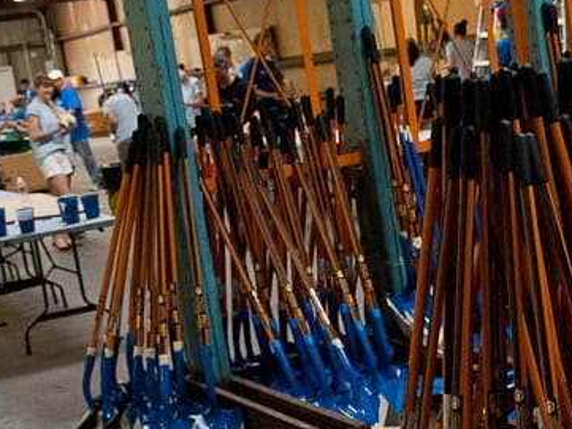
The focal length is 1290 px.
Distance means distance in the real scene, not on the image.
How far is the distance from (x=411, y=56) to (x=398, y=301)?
21.7 ft

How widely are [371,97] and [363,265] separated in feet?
2.43

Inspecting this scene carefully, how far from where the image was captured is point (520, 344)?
111 inches

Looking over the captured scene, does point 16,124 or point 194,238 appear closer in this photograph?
point 194,238

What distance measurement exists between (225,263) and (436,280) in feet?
8.96

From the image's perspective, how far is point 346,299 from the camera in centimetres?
540

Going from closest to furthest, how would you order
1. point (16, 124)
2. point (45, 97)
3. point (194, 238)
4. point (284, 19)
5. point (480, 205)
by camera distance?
point (480, 205)
point (194, 238)
point (45, 97)
point (16, 124)
point (284, 19)

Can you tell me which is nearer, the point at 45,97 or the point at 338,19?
the point at 338,19

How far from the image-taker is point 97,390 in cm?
662

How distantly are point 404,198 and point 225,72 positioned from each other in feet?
13.1

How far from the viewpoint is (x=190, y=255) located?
209 inches

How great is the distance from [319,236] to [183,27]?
66.9ft

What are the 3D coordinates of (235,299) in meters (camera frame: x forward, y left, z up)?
(5.62, 0.21, -0.37)

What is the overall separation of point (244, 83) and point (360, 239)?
153 cm

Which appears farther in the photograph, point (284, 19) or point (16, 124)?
point (284, 19)

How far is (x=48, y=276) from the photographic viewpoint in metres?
10.2

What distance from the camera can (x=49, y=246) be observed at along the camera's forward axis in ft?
39.7

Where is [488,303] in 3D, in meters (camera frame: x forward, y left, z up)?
(2.90, -0.46, -0.20)

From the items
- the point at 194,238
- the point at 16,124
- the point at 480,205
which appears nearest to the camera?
the point at 480,205

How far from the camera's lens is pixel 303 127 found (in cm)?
576

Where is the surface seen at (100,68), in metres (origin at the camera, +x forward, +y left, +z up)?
(27.50, 3.71, 2.94)

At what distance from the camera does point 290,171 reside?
5783 millimetres

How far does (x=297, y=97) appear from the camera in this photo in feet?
19.6
